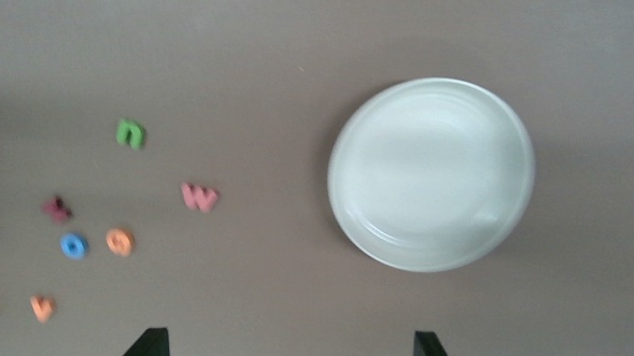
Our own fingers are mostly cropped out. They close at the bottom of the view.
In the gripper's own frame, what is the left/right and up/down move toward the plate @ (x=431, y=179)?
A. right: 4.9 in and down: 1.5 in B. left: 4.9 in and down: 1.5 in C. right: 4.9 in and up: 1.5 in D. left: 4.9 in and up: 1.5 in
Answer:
C
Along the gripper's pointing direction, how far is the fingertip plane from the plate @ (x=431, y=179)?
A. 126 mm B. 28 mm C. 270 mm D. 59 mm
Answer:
C
